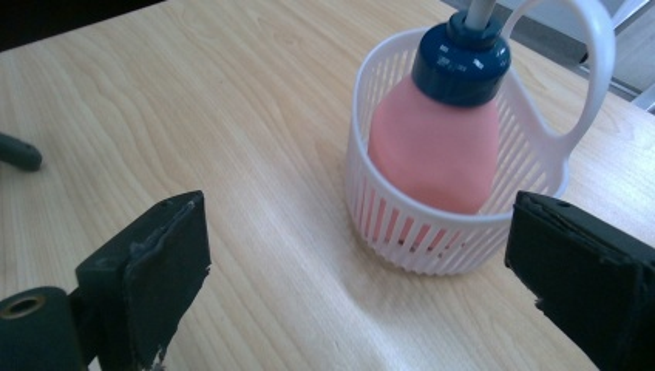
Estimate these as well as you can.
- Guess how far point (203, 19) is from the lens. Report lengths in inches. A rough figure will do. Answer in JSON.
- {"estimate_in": 15}
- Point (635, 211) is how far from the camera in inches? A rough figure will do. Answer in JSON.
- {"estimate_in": 10}
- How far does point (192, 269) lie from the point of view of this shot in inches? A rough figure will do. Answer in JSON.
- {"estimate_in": 3}
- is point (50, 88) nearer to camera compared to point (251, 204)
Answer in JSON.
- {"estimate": false}
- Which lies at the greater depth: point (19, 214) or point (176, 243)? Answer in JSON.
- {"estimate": "point (19, 214)"}
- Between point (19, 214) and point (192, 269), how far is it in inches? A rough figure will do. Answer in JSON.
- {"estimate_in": 10}
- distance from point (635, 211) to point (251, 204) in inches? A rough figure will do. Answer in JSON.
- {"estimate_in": 11}
